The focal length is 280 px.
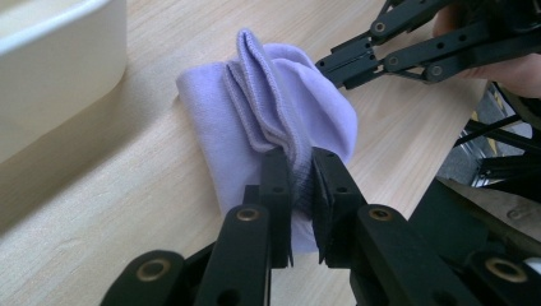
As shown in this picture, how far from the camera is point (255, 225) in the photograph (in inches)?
2.61

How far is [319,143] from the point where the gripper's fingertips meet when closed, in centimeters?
2.2

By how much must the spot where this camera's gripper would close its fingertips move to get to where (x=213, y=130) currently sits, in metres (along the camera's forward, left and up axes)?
(0.001, 0.033, 0.017)

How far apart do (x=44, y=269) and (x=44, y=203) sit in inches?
1.10

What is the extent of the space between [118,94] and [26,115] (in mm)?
48

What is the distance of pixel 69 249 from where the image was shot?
121 mm

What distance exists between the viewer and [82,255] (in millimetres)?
123

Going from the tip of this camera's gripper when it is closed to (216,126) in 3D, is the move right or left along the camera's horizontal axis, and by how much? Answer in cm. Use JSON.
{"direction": "left", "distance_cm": 3.2}

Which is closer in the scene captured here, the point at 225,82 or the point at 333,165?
the point at 333,165

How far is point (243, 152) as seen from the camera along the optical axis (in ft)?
0.38

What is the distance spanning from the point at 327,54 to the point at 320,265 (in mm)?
142

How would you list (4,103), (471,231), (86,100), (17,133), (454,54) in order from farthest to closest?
(471,231) > (454,54) > (86,100) > (17,133) > (4,103)

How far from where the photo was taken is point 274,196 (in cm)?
7.6

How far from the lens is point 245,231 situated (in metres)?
0.06

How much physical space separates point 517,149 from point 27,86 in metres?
1.84

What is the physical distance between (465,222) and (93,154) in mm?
416

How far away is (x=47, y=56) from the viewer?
7.1 centimetres

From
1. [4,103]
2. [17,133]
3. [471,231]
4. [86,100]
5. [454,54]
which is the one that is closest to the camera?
[4,103]

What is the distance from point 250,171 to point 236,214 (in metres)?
0.05

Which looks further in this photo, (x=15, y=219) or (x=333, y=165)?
(x=15, y=219)

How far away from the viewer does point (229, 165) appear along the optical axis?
11.5cm

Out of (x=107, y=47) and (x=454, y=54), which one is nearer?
(x=107, y=47)

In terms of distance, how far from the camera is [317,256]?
172 mm

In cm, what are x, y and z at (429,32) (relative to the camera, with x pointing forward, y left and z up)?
(24.1, -13.9, 10.6)

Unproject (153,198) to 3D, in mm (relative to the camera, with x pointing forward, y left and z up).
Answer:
(138, 58, -22)

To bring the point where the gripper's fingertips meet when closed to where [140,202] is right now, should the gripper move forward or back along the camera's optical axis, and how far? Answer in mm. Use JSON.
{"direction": "forward", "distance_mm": 22}

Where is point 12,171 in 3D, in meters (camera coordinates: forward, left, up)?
(0.116, 0.110, -0.008)
